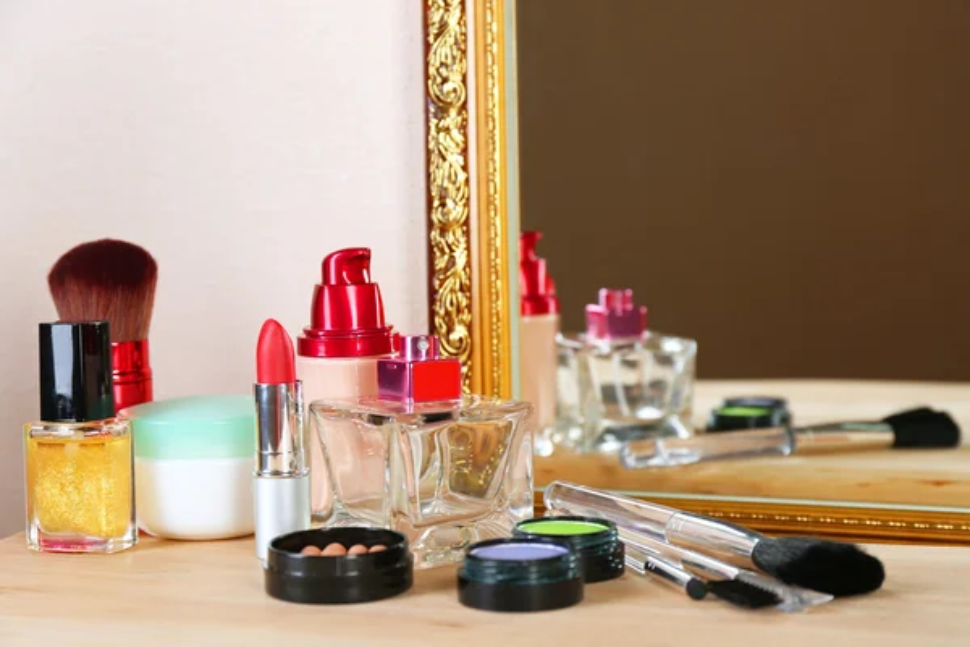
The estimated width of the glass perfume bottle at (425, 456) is 0.084 meters.
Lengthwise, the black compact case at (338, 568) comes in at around 0.047 meters.
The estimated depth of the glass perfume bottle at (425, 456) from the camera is 0.715 meters.
